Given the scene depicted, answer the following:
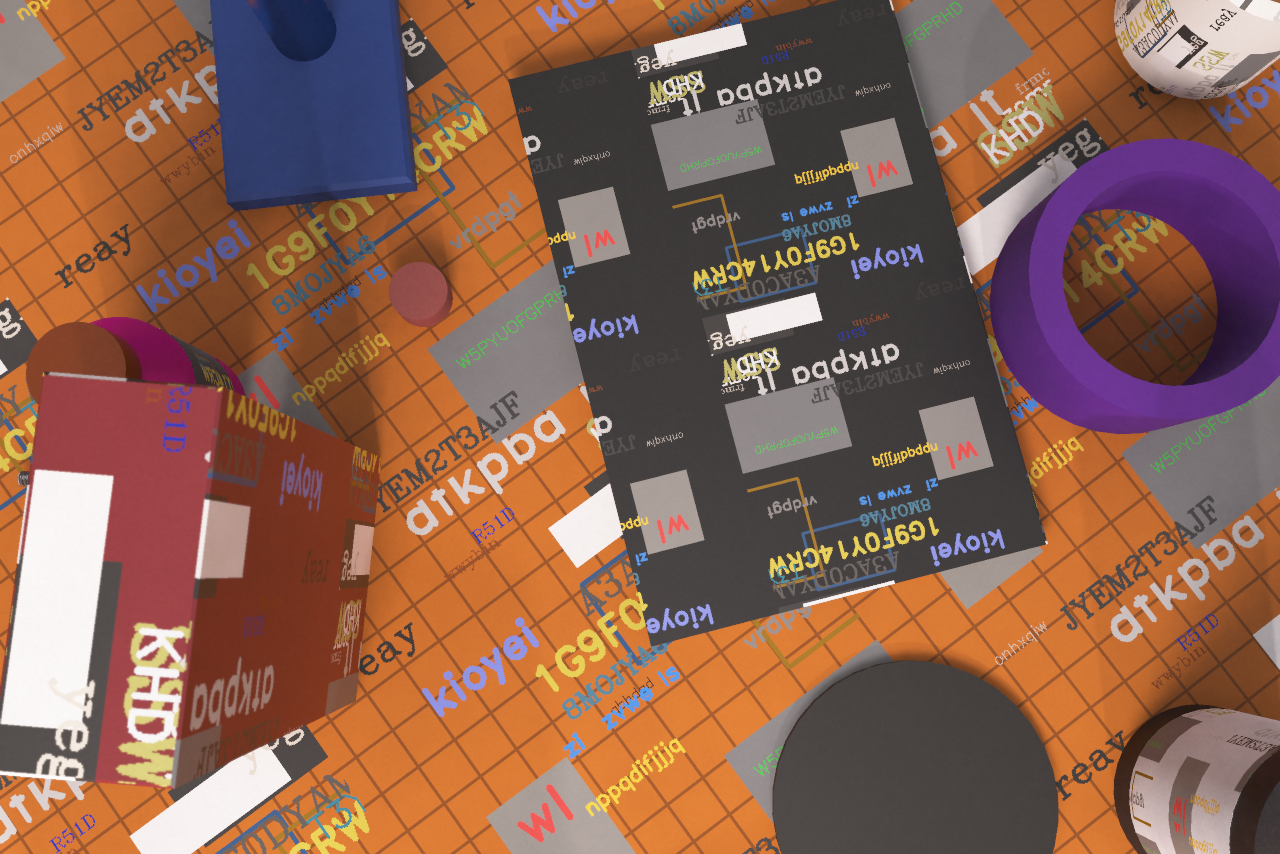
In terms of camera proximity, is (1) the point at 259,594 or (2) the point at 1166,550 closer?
(1) the point at 259,594

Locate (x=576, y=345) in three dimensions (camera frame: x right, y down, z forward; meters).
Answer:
(-0.024, -0.030, 0.474)

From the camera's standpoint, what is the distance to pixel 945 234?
480 millimetres

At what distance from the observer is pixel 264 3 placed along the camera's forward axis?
0.432 metres

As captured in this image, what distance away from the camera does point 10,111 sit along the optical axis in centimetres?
49.4

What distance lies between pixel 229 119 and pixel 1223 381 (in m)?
0.370

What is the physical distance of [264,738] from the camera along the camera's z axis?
351 millimetres

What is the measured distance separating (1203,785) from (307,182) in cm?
37.2

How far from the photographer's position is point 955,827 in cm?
46.4

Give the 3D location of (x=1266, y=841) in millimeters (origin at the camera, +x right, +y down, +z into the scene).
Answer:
(177, 117, 362)

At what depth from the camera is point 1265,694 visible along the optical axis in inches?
18.66

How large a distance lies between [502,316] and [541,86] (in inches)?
3.48

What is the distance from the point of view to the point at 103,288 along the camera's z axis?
487 mm

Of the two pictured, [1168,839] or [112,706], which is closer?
[112,706]

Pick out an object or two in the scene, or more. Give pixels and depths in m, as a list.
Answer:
- cap (420, 294): 0.473 m
- book (773, 317): 0.476 m

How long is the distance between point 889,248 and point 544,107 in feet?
0.462

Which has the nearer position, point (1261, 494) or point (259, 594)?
point (259, 594)

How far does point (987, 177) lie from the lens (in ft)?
1.623
